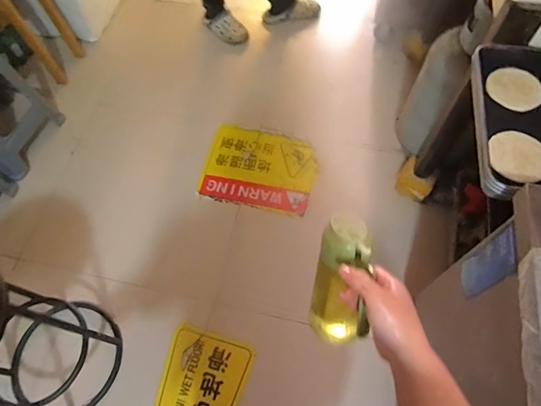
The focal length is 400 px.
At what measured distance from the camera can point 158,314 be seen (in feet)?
4.783

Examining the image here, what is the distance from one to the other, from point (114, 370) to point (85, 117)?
3.789 ft

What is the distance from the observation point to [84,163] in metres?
1.816

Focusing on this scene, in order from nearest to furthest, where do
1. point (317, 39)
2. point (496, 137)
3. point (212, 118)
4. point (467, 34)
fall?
point (496, 137), point (467, 34), point (212, 118), point (317, 39)

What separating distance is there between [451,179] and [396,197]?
0.197 m

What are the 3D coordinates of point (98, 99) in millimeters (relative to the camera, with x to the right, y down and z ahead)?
(-862, -518, 1939)

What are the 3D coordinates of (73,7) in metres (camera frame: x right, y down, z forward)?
(-1.019, -1.007, 1.982)

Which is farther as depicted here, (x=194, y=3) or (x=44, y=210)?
(x=194, y=3)

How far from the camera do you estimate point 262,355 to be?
1414mm

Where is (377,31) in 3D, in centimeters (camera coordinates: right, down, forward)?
(55.9, -90.7, 212.8)

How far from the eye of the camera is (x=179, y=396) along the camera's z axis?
132.7 cm

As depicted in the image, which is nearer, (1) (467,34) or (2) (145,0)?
(1) (467,34)

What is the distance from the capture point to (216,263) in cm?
155.7

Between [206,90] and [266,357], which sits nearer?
[266,357]

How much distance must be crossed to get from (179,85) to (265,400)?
58.60 inches

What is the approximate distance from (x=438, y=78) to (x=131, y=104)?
1.384 m

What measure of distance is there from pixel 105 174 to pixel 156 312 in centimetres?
73.0

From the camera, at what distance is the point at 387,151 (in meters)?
1.728

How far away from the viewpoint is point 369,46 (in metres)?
2.112

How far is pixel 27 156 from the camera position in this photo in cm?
170.6

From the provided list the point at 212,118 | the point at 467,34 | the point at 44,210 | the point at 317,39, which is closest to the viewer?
the point at 467,34

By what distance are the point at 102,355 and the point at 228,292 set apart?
0.482 metres

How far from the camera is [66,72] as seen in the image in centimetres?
198.0
